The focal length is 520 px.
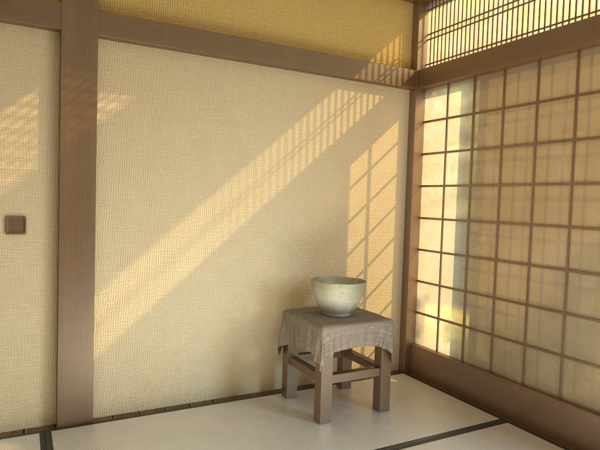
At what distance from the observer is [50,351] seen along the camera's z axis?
2.97 metres

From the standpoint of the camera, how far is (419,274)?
13.5 feet

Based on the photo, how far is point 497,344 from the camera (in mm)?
3436

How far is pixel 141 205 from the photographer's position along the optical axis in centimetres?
316

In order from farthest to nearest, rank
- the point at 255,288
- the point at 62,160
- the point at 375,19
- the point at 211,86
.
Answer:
the point at 375,19, the point at 255,288, the point at 211,86, the point at 62,160

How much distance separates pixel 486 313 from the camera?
139 inches

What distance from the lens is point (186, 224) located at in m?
3.30

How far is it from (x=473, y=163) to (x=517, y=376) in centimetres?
144

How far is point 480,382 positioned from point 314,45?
2582mm

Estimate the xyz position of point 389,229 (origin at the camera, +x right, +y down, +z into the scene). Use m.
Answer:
(0.70, 0.04, 4.07)

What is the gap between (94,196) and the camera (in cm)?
296

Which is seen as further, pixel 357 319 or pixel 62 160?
pixel 357 319

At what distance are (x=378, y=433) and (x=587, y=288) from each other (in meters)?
1.43

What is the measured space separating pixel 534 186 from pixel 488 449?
1560mm

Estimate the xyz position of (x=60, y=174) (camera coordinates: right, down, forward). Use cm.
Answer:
(-133, -28, 287)

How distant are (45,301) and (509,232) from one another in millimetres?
2849

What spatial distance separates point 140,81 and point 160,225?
880 mm

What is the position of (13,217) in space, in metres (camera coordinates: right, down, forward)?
(-1.56, -0.04, 2.84)

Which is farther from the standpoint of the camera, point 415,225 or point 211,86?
point 415,225

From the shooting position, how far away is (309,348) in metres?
3.17

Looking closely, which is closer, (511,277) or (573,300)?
(573,300)

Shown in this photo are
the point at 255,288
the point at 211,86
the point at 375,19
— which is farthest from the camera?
the point at 375,19

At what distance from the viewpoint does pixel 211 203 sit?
3.37m
